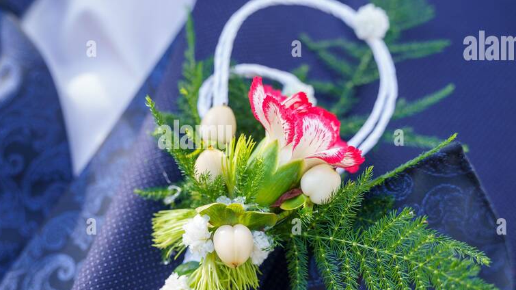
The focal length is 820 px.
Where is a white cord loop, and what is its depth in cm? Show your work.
Pixel: (355, 20)
Opposite edges: (217, 48), (395, 70)
Size in pixels = sqrt((395 - 217)^2 + (70 - 48)^2) = 179 px
Actual size ≈ 5.8 cm
Depth = focal length * actual size / size in pixels = 820 * 5.8 / 179 = 26.6 cm
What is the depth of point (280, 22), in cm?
29.8
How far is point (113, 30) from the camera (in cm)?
34.3
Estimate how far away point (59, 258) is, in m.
0.294
